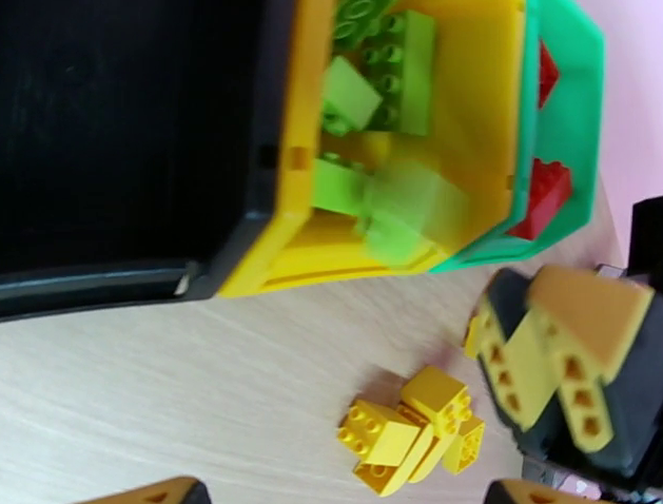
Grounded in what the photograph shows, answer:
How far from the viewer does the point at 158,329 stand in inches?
7.48

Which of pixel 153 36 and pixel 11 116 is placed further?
pixel 153 36

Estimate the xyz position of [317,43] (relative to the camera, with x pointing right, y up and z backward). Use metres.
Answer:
(-0.004, 0.060, -0.118)

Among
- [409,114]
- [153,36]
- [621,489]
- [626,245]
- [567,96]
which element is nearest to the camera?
[621,489]

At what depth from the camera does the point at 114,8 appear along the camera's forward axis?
0.14 meters

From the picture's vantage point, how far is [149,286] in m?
0.14

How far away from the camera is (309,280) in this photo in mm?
190

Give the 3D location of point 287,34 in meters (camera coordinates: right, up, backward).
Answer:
(-0.013, 0.061, -0.112)

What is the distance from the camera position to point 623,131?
373 millimetres

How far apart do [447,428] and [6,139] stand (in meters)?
0.31

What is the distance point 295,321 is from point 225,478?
10.4cm

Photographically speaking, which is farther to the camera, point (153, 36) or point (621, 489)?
point (153, 36)

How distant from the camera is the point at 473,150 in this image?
0.655 ft

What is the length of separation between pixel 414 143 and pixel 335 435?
0.19m

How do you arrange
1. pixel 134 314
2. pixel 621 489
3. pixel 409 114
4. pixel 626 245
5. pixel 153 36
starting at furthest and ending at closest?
pixel 626 245 → pixel 409 114 → pixel 134 314 → pixel 153 36 → pixel 621 489

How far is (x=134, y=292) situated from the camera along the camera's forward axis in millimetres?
144

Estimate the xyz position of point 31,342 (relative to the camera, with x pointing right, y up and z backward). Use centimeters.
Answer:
(-12.9, -3.6, -15.3)

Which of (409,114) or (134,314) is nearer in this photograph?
(134,314)

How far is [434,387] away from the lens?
300 mm

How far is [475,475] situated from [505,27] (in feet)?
1.48

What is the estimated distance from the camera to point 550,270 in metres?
0.13

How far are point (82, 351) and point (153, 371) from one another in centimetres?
3.7

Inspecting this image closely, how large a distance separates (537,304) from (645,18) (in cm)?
29.7
